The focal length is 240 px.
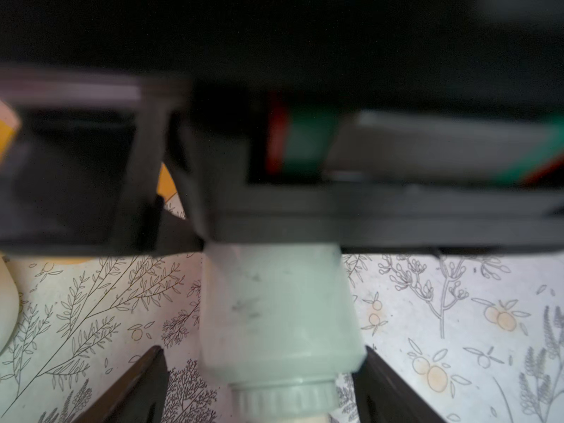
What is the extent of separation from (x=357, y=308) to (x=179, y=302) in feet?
0.391

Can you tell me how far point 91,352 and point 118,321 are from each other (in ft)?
0.078

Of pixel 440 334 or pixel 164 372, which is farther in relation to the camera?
pixel 440 334

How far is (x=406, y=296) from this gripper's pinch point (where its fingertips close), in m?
0.108

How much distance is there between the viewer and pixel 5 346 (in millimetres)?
141

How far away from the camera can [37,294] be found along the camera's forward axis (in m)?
0.161

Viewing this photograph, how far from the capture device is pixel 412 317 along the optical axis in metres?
0.153

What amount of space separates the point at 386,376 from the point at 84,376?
18.2 centimetres

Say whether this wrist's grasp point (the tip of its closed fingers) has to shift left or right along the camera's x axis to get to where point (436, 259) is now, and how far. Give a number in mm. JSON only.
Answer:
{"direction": "right", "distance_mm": 111}

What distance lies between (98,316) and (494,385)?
249 millimetres

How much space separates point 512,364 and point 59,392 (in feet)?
0.901

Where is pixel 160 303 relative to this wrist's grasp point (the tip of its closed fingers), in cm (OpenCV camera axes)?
(-7.8, 0.7, 6.4)

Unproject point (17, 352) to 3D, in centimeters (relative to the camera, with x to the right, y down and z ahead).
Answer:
(-18.4, 9.2, 14.5)

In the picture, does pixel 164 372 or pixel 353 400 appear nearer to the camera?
pixel 164 372

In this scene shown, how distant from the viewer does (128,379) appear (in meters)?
0.068

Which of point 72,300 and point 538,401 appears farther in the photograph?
point 72,300

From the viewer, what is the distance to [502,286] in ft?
0.523

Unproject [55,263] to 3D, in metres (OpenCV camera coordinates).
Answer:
(-0.179, 0.039, 0.170)

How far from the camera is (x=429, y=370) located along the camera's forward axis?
0.141m

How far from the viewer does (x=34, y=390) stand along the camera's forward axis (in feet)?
0.447

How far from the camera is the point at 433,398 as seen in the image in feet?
0.446

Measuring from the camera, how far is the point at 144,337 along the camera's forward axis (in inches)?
5.86

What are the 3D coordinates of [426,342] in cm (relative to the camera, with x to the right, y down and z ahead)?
(8.6, 7.4, 14.7)

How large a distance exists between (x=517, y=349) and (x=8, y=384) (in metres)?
0.319

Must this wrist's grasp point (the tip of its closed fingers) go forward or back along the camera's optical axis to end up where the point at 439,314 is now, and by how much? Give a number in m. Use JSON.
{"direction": "forward", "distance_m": 0.060}
